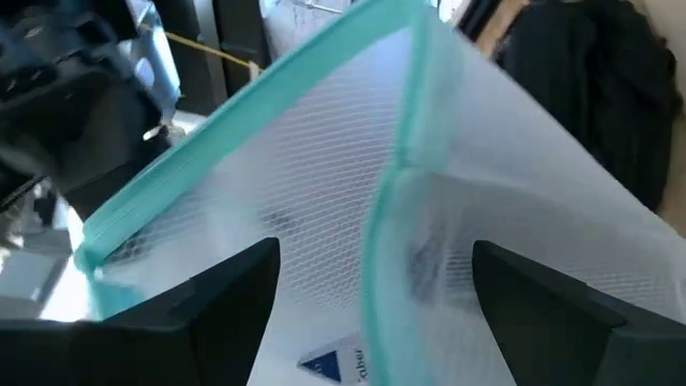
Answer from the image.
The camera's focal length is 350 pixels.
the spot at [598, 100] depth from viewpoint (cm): 25.9
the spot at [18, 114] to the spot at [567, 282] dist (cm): 19.4
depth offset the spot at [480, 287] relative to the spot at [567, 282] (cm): 2.4
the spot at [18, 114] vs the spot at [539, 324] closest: spot at [539, 324]
